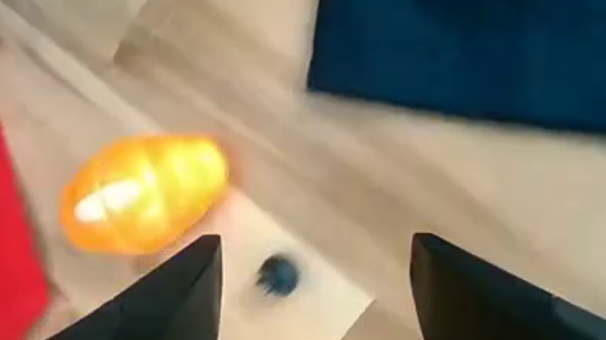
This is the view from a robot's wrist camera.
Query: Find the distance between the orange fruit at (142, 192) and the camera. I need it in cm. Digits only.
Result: 17.7
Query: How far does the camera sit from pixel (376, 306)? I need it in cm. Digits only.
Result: 19.1
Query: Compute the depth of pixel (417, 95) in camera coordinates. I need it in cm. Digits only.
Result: 17.9
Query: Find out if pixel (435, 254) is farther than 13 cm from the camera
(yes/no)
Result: no
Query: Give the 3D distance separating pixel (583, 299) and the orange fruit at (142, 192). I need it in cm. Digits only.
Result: 15.3
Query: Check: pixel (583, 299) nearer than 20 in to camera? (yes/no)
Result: yes
